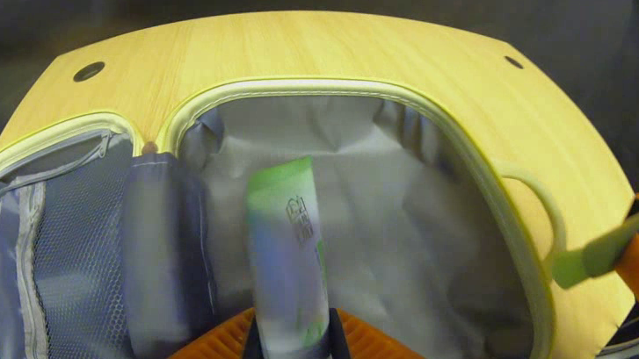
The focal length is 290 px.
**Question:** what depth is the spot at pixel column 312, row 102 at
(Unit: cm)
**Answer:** approximately 23.1 cm

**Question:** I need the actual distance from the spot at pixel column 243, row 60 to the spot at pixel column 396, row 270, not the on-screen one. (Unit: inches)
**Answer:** approximately 14.1 in

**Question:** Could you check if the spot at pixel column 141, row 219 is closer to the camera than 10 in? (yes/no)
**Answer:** yes

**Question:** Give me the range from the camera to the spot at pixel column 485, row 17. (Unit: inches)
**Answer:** approximately 20.8 in

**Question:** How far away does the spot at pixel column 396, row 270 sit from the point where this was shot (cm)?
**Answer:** approximately 21.0 cm

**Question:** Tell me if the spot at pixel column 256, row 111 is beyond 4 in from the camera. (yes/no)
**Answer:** yes

